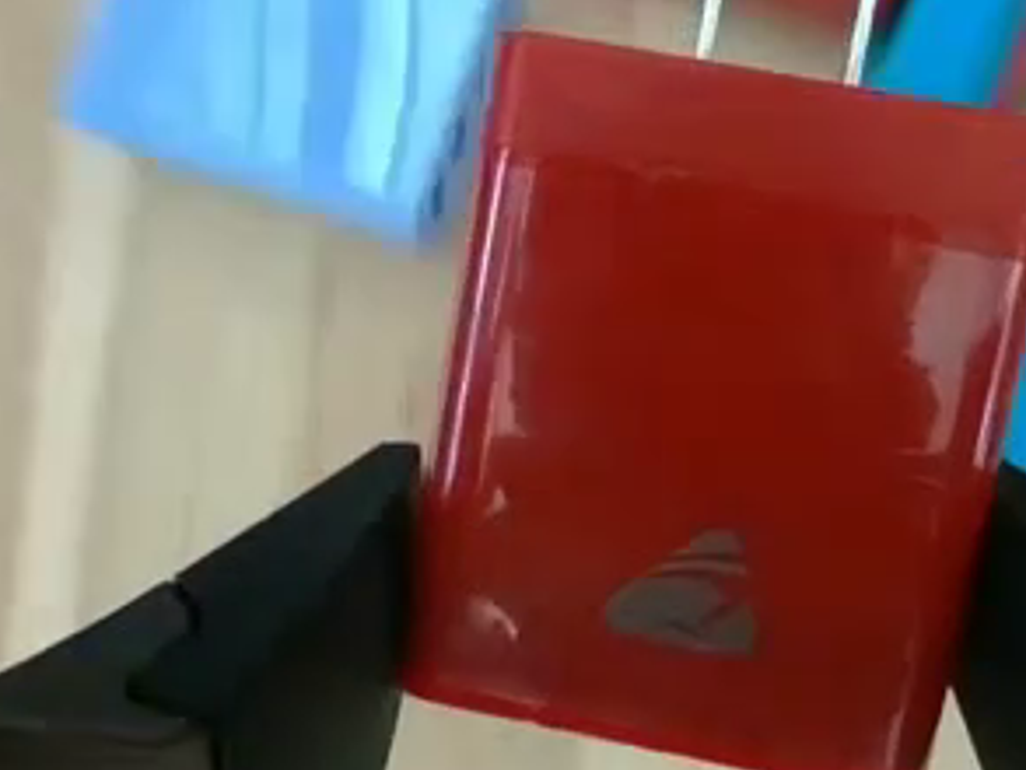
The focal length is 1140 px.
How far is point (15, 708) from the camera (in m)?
0.06
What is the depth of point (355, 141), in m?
0.17
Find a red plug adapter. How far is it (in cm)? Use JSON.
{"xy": [726, 404], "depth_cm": 9.0}
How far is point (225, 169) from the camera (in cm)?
17.2
